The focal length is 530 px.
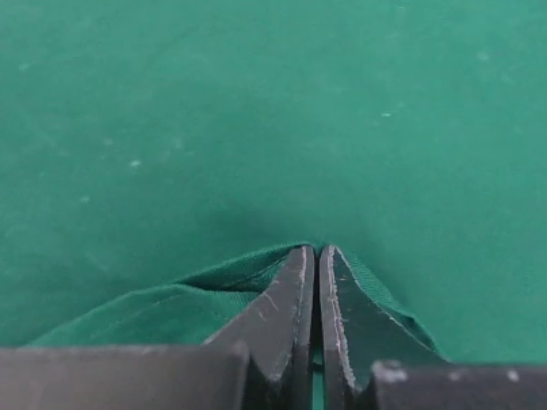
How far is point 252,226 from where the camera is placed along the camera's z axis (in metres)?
0.257

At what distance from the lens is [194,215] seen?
0.838ft

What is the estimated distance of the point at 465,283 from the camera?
263mm

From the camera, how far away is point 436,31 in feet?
0.831

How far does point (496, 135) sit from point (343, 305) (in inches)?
7.63

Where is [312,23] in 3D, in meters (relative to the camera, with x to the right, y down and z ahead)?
(0.018, -0.086, 0.251)

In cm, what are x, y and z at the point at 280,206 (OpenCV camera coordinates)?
(0.4, 0.1, 25.7)

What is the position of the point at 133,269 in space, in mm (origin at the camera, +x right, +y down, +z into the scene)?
(-65, 30, 256)

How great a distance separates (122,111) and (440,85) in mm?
152

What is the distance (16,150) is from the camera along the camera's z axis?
25.1 centimetres

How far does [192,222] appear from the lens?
25.6 cm

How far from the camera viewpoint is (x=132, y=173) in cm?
25.3

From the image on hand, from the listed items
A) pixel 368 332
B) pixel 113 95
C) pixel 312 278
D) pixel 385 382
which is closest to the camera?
pixel 385 382

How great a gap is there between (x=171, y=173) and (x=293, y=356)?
0.186 metres

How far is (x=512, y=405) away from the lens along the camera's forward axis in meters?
0.031

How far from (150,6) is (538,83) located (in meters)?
0.192

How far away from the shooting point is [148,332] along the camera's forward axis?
25.4cm

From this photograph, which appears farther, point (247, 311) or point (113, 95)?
point (113, 95)

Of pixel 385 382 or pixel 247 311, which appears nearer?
pixel 385 382

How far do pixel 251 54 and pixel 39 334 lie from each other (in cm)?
16.3

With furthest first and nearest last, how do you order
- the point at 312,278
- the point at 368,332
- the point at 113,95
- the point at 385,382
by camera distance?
the point at 113,95 → the point at 312,278 → the point at 368,332 → the point at 385,382

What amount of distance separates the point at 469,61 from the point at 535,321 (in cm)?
13.8

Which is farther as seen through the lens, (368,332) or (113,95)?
(113,95)
